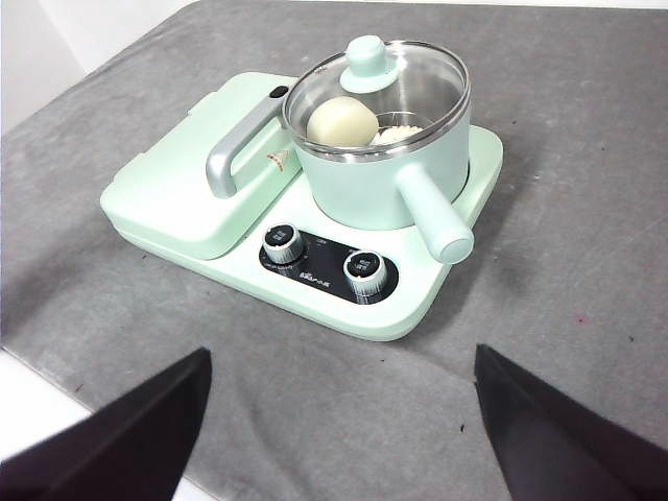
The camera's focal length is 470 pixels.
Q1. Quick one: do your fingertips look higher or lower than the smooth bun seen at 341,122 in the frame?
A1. Lower.

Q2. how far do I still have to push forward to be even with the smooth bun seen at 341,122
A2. 0.329 m.

